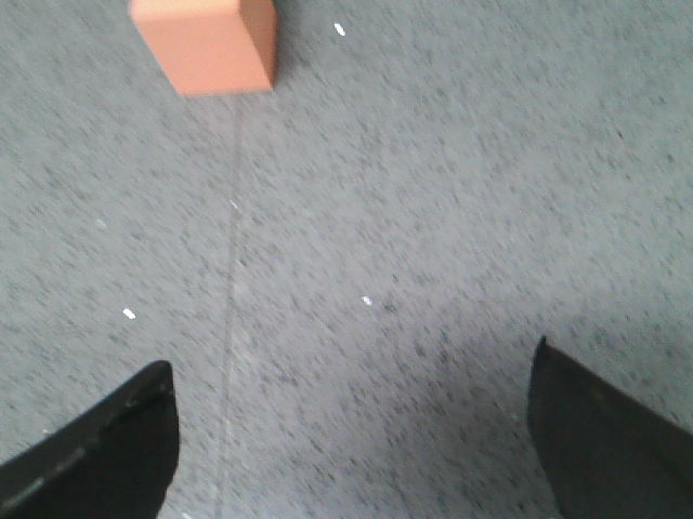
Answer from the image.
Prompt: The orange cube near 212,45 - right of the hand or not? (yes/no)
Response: no

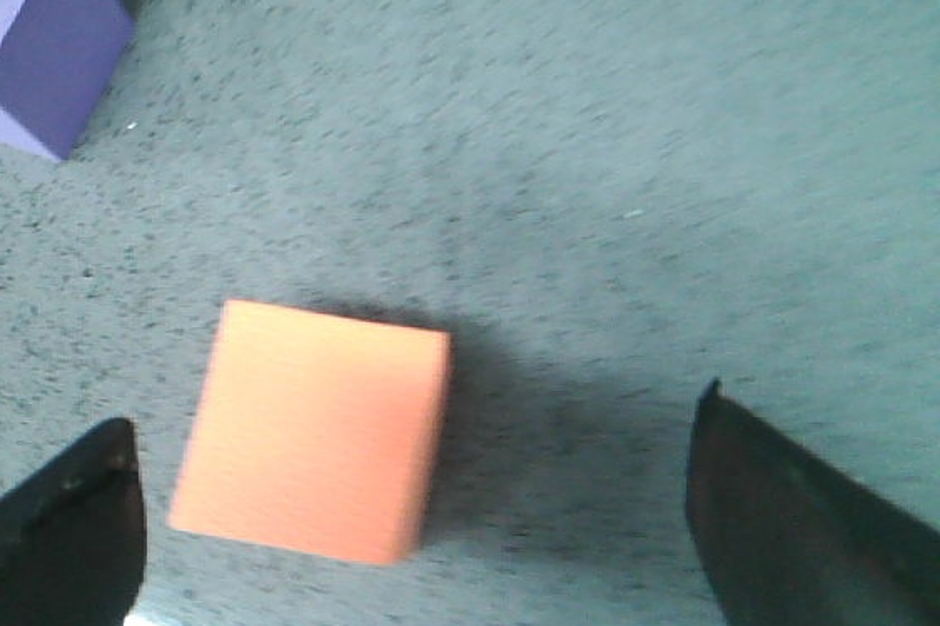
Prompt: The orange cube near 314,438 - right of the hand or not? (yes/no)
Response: no

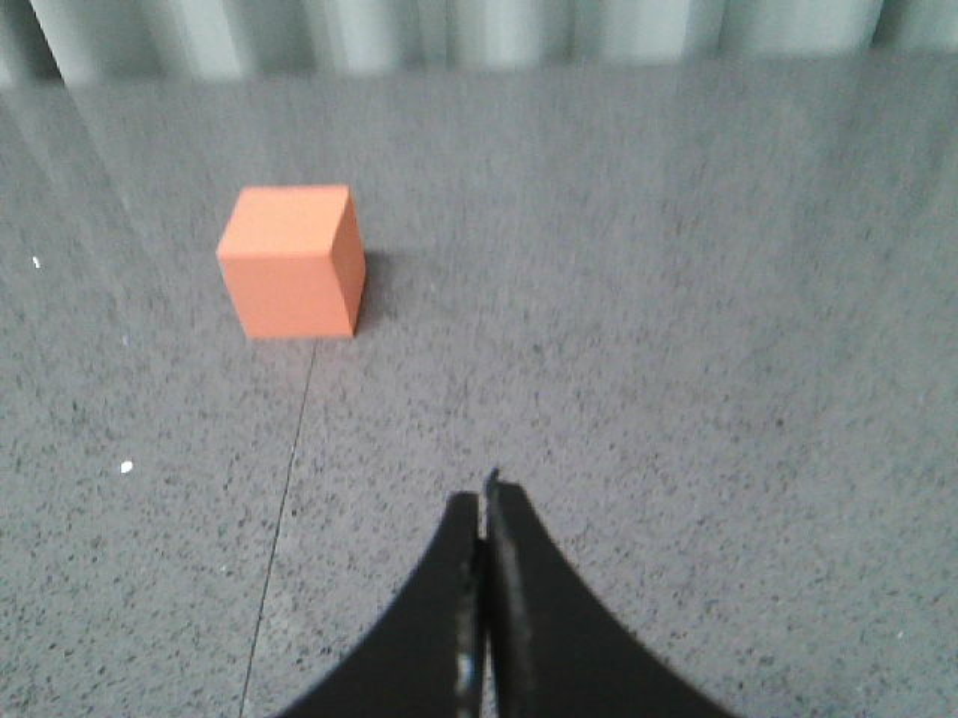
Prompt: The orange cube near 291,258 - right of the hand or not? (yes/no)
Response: no

